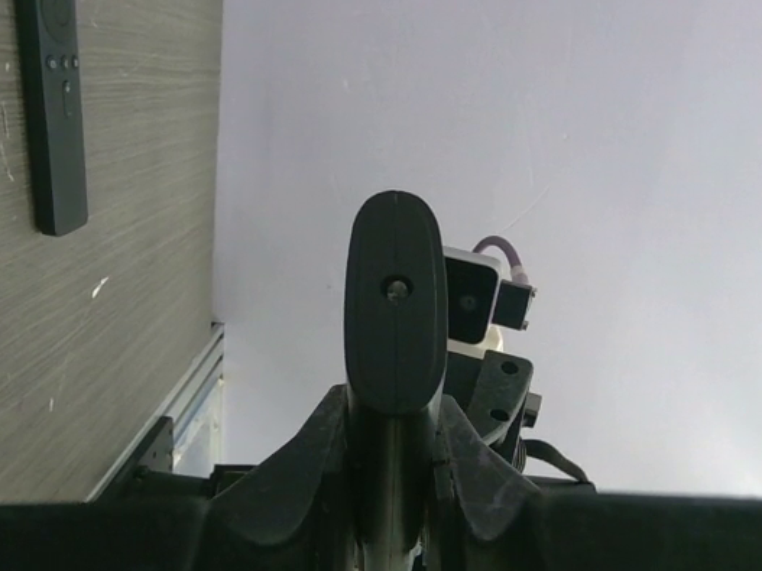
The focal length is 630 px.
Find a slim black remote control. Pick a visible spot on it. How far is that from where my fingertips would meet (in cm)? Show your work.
Where the fingertips would meet: pixel (385, 400), depth ≈ 14.9 cm
Slim black remote control: pixel (52, 49), depth ≈ 31.4 cm
Ahead = object depth − fingertip depth = 31.4 − 14.9 = 16.5 cm
Right of the fingertips ≈ -17.3 cm
Down from the fingertips ≈ -15.7 cm
Distance = √(ahead² + right² + down²) = √(16.5² + (-17.3)² + (-15.7)²) = 28.6 cm
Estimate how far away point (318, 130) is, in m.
0.691
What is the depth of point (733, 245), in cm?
75.3
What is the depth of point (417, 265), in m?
0.086
